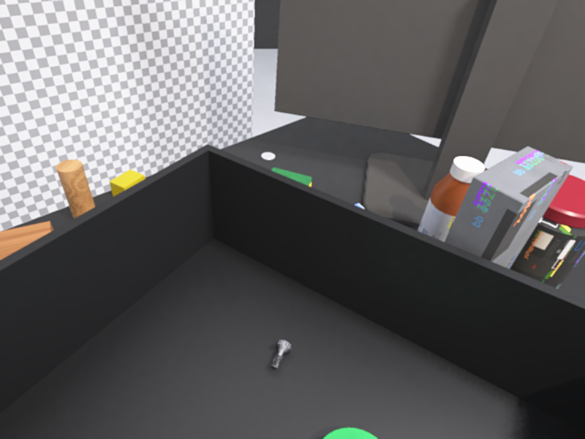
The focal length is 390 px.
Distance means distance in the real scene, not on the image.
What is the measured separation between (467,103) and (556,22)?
11.3 cm

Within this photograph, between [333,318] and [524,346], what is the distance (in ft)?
0.531

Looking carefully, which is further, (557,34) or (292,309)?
(557,34)

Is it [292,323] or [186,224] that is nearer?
[292,323]

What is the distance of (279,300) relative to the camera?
397 millimetres

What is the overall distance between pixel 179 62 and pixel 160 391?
69.6 centimetres

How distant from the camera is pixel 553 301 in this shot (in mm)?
274

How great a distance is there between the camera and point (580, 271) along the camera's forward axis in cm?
47.3

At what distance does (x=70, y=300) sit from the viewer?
0.309 meters

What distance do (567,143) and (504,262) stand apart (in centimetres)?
24.4

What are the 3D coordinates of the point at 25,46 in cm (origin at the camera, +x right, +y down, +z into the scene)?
(-41.9, -27.1, 61.5)

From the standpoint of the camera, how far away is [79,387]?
12.32 inches

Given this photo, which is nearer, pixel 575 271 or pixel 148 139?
pixel 575 271

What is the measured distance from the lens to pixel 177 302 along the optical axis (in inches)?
15.13

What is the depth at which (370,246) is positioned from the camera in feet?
1.107

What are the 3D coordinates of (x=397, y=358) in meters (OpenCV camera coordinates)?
(0.095, 0.126, 0.357)

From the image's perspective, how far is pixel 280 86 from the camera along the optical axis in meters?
0.517
